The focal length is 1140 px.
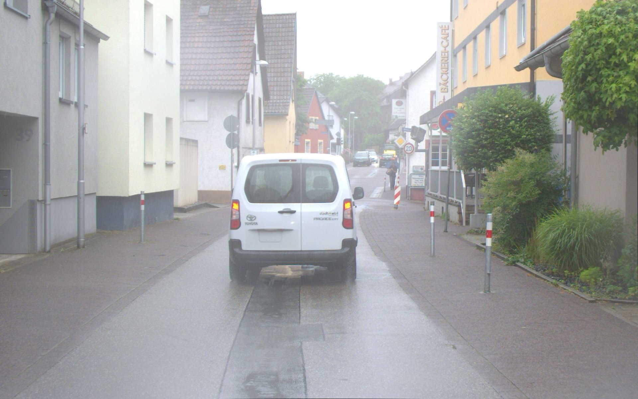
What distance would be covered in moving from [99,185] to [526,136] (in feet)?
30.9

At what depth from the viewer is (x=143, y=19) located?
2684 centimetres

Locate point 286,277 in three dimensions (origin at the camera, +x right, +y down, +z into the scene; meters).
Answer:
(-0.40, 1.08, 15.04)

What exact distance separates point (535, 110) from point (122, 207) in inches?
384

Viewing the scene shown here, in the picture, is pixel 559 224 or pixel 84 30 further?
pixel 84 30

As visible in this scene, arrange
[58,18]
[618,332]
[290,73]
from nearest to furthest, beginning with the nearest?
1. [618,332]
2. [58,18]
3. [290,73]

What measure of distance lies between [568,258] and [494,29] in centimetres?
2153

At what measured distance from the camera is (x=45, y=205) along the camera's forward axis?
1992cm

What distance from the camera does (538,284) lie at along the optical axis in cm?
1523

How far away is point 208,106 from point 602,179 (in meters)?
34.6

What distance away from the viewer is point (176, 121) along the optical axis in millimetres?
32374

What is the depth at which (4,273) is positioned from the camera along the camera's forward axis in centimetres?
1649

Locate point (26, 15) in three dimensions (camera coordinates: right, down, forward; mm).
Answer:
(-4646, -2865, 18230)

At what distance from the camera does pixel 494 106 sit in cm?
2541

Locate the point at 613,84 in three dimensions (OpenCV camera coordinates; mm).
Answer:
(3533, -1314, 13539)

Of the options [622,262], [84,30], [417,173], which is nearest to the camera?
[622,262]

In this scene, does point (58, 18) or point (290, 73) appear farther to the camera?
point (290, 73)

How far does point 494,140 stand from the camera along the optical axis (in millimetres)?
25270

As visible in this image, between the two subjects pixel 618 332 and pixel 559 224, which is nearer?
pixel 618 332

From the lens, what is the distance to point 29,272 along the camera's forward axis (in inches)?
665

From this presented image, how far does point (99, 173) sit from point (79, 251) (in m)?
3.96

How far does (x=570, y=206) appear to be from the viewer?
1947 centimetres

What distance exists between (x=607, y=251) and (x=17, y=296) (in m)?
7.93
